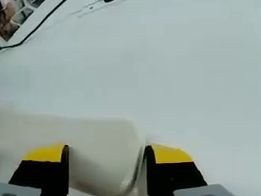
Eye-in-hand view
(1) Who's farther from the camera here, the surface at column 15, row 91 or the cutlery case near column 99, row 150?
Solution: That would be the surface at column 15, row 91.
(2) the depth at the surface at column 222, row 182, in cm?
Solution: 10.4 cm.
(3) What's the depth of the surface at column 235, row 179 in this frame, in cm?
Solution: Around 10.1 cm.
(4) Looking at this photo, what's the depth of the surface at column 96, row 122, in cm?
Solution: I'd say 14.1 cm.
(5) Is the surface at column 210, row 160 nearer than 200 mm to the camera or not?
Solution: yes
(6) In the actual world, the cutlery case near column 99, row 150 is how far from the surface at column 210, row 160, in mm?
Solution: Close to 81 mm.
